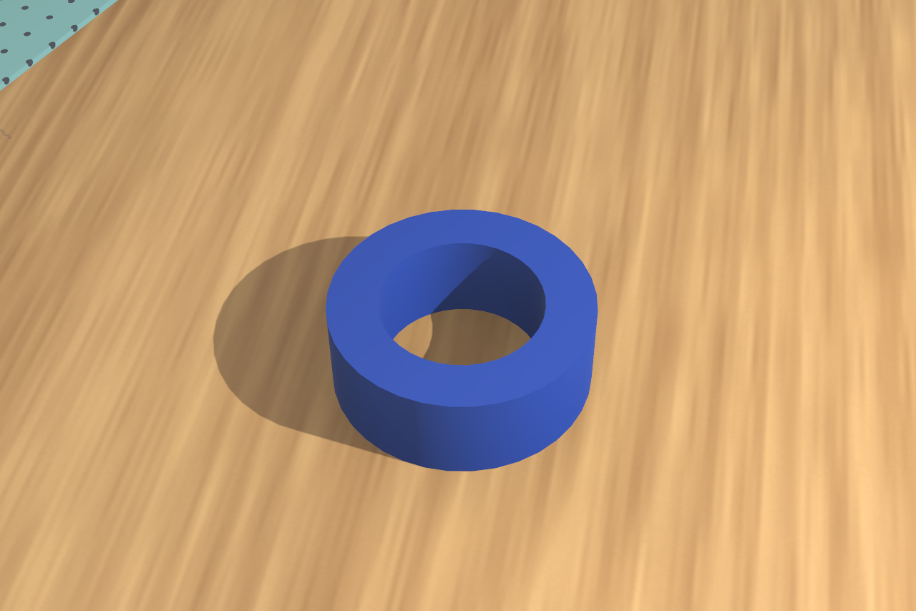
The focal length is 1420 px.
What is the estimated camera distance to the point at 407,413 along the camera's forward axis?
256 mm

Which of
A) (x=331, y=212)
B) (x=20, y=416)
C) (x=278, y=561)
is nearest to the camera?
(x=278, y=561)

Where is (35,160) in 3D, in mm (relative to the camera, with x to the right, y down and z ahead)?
(-98, -33, 328)

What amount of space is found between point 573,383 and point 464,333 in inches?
1.36

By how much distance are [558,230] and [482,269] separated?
0.032 meters

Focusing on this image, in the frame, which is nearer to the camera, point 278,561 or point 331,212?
point 278,561

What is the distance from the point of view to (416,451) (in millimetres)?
263

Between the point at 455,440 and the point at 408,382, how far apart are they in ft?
0.046

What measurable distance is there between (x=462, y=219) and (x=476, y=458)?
2.00 inches

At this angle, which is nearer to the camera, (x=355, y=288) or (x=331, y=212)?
(x=355, y=288)

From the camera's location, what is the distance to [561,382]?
25.8 centimetres

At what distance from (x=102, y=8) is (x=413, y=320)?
13.8 centimetres

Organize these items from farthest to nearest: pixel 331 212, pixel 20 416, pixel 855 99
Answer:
pixel 855 99
pixel 331 212
pixel 20 416

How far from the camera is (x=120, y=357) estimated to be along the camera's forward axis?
286 millimetres

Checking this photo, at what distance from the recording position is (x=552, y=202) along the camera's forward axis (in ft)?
1.039

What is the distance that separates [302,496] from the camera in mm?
262

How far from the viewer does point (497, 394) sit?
25.4 cm

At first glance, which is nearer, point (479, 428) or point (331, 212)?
point (479, 428)

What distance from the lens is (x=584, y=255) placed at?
305 mm

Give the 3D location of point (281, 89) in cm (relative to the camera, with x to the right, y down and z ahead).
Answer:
(-4.3, -5.3, 34.5)

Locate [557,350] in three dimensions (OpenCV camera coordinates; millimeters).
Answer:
(18, 8, 261)

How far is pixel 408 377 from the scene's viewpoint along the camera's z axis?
0.257 m
